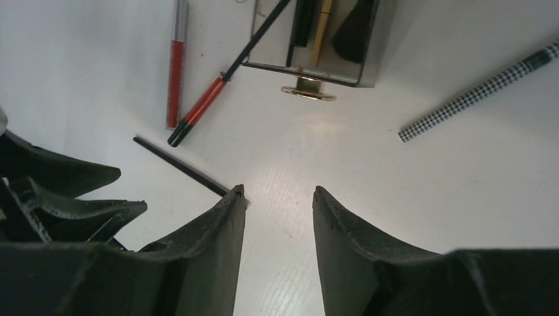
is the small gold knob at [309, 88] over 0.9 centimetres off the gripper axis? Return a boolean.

true

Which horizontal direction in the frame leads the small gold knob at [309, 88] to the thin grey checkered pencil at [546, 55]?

right

